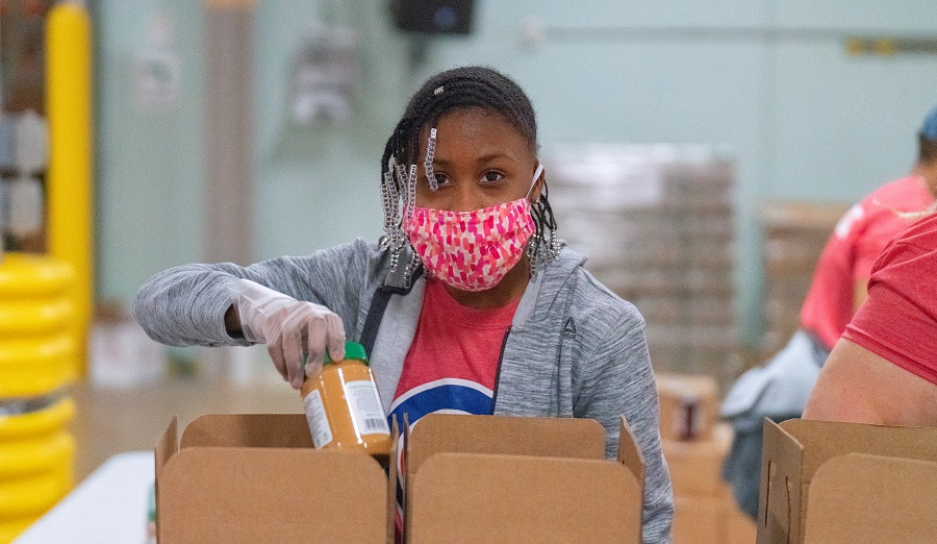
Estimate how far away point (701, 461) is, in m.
7.629
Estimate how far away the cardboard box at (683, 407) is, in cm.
795.3
